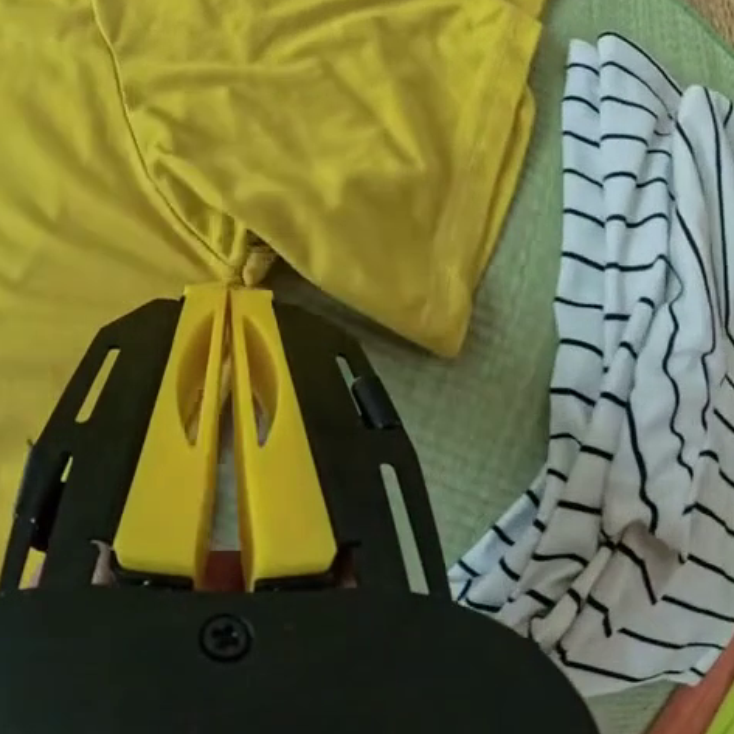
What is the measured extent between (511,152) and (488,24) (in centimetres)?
7.7

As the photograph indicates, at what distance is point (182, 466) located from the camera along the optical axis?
0.226 ft

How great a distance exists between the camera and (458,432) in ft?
0.672

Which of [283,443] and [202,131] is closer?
[283,443]

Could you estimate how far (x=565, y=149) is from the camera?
20.7 cm

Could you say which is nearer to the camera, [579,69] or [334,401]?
[334,401]

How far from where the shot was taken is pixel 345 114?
179 millimetres

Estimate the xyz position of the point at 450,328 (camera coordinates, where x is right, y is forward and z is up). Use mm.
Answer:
(37, 192, 16)

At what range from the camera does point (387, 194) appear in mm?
178

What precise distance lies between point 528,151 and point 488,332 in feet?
0.321

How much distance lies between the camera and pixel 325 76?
0.177m

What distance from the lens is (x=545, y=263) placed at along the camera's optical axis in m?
0.211

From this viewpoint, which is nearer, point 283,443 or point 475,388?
point 283,443

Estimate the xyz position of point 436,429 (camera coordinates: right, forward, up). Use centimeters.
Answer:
(3.3, 20.3, -2.8)

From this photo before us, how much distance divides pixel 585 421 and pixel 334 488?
15.5 centimetres

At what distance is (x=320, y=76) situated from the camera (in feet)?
0.579

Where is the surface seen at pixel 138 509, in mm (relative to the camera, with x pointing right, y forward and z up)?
(-35, 61, -24)

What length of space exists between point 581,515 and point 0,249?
28.9 cm

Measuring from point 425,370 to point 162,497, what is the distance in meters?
0.151

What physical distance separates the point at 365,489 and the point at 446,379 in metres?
0.133

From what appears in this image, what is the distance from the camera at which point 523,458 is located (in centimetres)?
21.1
